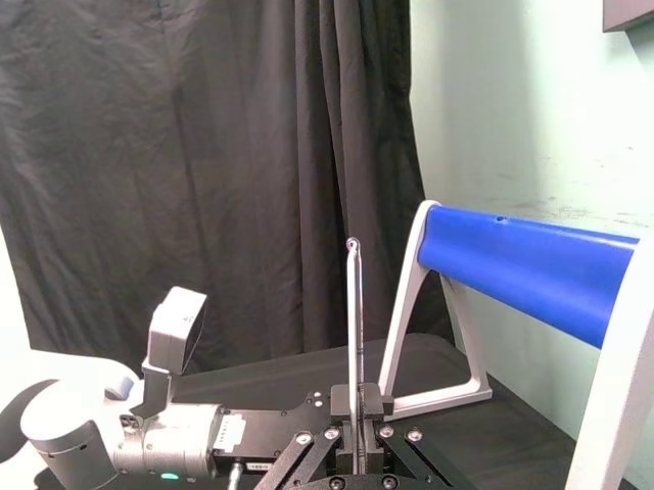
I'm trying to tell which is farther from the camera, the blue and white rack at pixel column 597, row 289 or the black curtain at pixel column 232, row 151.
the black curtain
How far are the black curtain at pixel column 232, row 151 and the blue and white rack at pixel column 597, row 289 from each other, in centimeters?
about 104.7 cm
